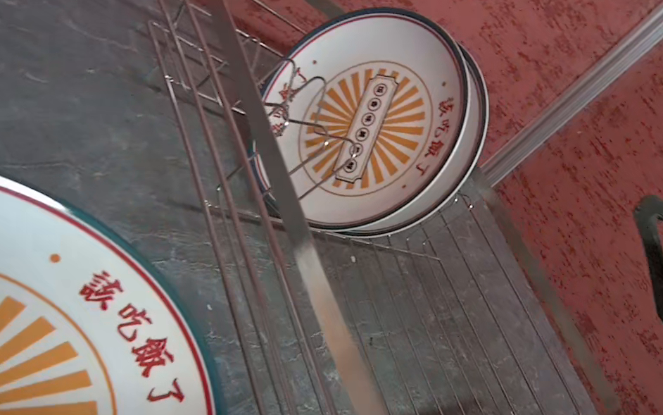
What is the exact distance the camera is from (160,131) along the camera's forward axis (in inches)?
14.95

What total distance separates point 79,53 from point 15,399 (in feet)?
0.826

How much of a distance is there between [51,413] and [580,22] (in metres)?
0.817

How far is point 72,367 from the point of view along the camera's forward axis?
213 mm

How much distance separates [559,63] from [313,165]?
60.4 centimetres

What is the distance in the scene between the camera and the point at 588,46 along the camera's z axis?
0.784 m

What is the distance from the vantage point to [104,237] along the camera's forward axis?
0.245m

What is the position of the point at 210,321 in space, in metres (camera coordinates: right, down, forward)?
(-0.071, 0.066, 0.296)

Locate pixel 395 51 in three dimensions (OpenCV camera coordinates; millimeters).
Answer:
(54, -114, 395)

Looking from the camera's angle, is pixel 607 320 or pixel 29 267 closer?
pixel 29 267

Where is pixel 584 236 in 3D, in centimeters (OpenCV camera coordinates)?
(45.0, 4.7, 78.3)

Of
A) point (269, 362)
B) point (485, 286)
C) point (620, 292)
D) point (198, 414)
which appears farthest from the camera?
point (620, 292)

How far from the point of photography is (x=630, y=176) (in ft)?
2.462

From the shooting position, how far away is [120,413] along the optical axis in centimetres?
21.1

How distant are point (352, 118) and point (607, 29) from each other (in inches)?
24.17

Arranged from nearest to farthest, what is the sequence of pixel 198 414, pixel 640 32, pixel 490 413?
1. pixel 198 414
2. pixel 490 413
3. pixel 640 32

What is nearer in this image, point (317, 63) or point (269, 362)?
point (269, 362)

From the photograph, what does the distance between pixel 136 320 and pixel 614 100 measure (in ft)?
2.808

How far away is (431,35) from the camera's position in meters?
0.377

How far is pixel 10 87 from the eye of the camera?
0.318 meters

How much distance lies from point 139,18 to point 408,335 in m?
0.345

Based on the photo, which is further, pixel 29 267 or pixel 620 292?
pixel 620 292

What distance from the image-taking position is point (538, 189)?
87.3 cm
